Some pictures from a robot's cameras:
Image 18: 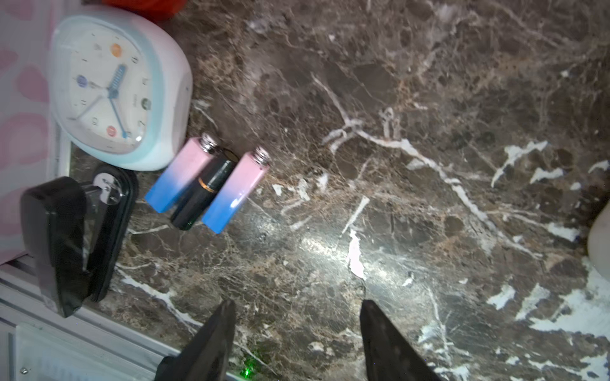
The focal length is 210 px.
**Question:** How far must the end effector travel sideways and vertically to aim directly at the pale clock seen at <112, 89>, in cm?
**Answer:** 13.1 to the left and 8.0 up

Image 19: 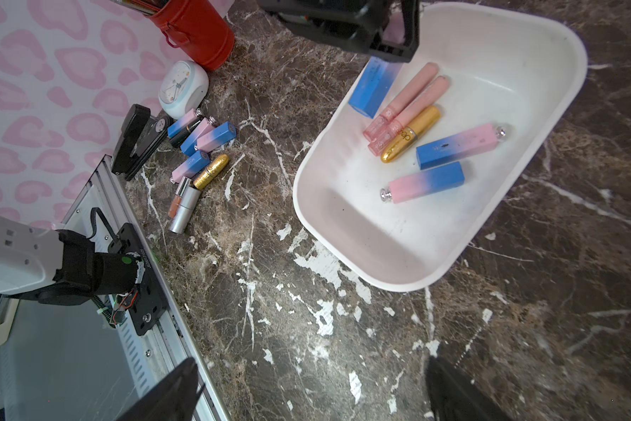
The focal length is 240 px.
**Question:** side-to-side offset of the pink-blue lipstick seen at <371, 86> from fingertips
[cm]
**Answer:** 5.1 to the right

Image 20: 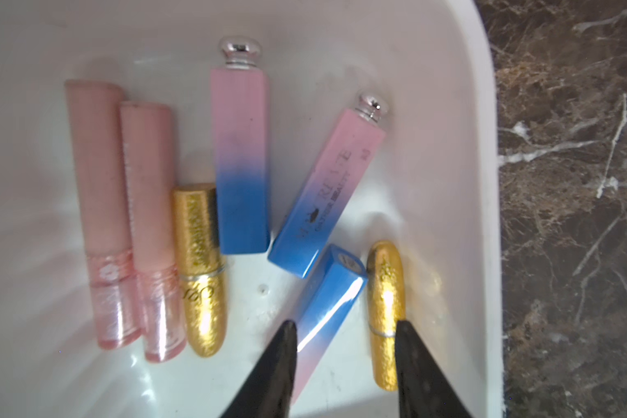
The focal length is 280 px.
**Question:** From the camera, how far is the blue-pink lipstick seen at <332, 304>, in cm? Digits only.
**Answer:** 12.4

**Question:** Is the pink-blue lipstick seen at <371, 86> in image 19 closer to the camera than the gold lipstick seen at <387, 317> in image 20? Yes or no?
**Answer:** no

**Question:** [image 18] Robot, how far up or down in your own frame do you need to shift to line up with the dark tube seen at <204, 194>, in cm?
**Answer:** 0.5 up

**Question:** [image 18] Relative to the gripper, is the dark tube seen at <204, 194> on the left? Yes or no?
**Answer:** yes

